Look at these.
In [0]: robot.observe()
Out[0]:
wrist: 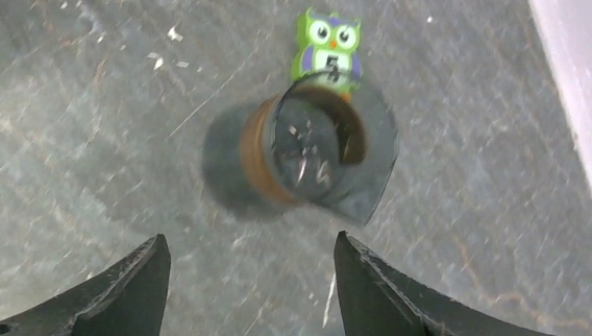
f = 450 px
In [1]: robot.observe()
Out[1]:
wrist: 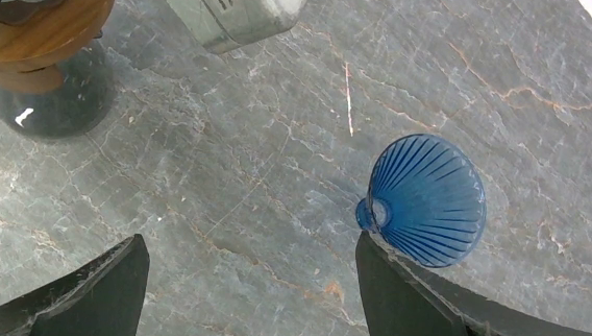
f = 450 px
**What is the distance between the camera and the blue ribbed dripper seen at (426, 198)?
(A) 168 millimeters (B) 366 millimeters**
B

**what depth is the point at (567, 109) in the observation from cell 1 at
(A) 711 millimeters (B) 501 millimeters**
B

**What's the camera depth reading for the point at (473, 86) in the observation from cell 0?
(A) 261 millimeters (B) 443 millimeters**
B

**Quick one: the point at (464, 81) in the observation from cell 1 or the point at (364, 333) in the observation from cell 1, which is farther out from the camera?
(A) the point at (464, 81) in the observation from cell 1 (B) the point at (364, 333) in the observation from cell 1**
A

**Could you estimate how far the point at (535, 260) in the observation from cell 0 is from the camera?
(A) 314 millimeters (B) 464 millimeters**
B

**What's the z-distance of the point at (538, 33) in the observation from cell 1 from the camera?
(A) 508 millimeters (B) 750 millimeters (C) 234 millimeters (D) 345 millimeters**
A

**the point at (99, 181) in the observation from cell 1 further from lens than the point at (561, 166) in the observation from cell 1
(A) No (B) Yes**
A

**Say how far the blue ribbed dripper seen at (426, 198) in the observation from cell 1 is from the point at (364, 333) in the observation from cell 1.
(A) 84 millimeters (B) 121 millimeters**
B

